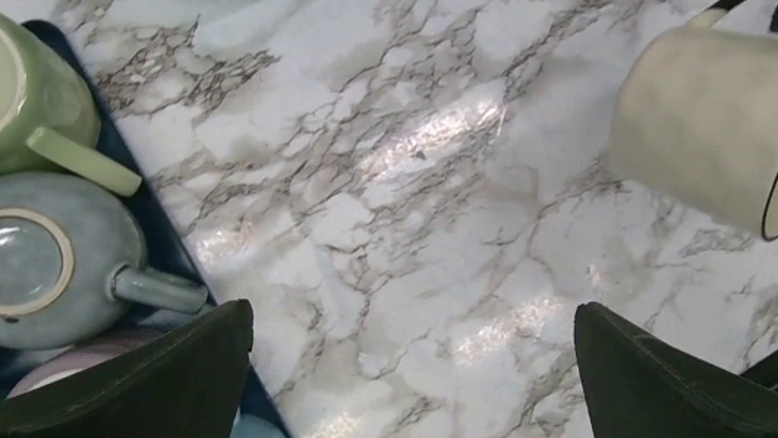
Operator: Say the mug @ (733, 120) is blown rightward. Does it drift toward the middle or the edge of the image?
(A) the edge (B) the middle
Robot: A
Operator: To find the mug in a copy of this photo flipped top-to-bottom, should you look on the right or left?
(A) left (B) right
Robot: B
